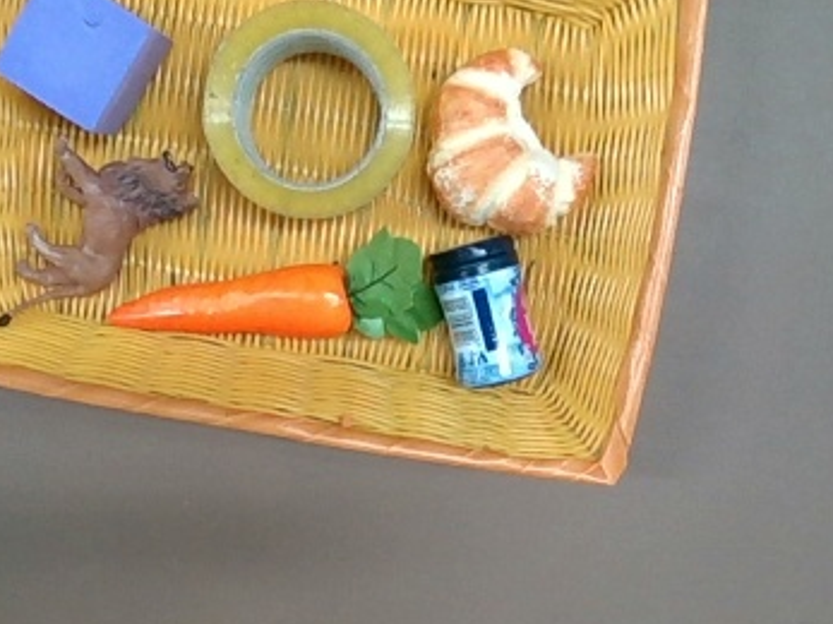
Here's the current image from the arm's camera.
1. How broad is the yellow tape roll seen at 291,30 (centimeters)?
approximately 10.9 cm
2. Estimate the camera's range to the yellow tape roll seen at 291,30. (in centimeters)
approximately 47.5 cm
